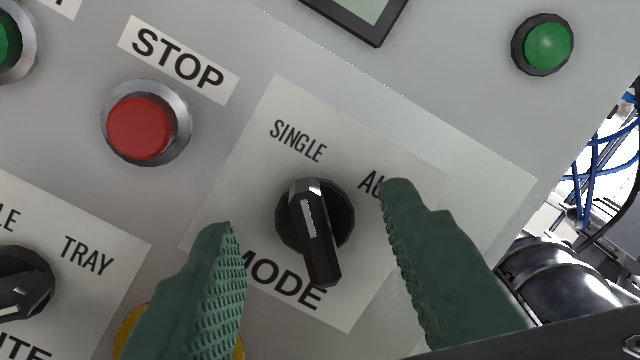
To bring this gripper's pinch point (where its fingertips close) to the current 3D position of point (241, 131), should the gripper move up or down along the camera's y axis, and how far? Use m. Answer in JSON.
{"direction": "up", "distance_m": 0.036}

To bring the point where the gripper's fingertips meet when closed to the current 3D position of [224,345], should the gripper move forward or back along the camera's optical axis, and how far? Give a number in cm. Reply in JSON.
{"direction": "back", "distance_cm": 4.5}

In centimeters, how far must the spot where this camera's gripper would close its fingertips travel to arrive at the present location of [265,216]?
2.7

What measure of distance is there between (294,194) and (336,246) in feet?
0.108

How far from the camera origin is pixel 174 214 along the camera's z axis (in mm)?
203

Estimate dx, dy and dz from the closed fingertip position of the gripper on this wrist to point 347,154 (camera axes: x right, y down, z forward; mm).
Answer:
(13, -28, 13)

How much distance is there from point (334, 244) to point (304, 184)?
0.024 meters

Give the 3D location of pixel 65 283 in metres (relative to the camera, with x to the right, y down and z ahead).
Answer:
(-0.101, 0.041, 0.210)

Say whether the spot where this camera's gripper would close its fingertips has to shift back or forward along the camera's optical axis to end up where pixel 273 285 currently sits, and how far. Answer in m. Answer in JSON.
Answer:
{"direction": "forward", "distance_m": 0.028}

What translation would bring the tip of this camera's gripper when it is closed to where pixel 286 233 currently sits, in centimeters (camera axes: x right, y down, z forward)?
(-0.9, 0.2, 1.4)

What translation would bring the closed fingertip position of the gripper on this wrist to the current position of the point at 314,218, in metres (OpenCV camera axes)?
(0.001, -0.006, -0.011)

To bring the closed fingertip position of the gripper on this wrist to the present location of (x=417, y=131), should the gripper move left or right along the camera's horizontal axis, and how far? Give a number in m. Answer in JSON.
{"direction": "right", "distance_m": 0.039}

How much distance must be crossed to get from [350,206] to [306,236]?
0.028 meters

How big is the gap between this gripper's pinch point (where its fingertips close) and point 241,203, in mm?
33

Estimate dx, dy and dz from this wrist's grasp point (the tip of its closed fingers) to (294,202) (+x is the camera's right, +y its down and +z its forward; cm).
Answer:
(-0.5, -1.1, -1.2)

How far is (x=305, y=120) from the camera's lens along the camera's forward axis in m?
0.194

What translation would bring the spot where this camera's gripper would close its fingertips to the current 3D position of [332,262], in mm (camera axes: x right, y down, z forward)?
(7, 10, -5)

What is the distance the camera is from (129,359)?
11.2 centimetres

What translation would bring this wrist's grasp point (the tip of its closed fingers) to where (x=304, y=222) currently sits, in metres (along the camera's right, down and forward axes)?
(-0.002, -0.004, -0.011)

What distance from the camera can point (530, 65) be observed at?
7.38 inches
